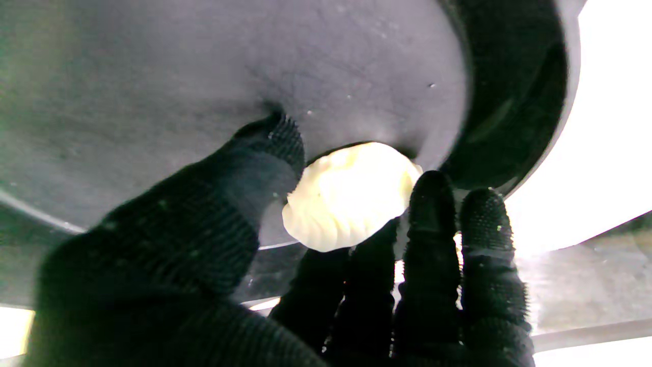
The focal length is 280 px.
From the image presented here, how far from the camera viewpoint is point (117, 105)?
8.3 cm

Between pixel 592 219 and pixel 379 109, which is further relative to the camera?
pixel 592 219

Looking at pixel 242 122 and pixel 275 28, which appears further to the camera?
pixel 242 122

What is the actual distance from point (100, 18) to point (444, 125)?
0.120 m

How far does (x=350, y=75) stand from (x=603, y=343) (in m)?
0.548

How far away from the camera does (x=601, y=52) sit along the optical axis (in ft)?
0.359

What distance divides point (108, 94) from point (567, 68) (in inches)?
4.93

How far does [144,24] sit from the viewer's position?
2.62 inches

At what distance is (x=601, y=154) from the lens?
0.619ft

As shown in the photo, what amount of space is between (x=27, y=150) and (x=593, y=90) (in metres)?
0.227

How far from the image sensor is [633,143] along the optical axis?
185 millimetres

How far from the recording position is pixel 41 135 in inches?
3.37

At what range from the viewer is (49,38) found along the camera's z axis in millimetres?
65

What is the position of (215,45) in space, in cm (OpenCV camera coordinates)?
(-3.1, -3.8, 7.4)

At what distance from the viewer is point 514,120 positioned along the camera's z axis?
10.2 cm

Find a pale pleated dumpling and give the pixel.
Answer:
[351,195]

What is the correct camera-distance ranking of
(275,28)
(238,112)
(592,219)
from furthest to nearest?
(592,219) > (238,112) > (275,28)

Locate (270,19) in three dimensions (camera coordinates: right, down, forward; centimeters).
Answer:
(-1.6, -4.3, 7.2)
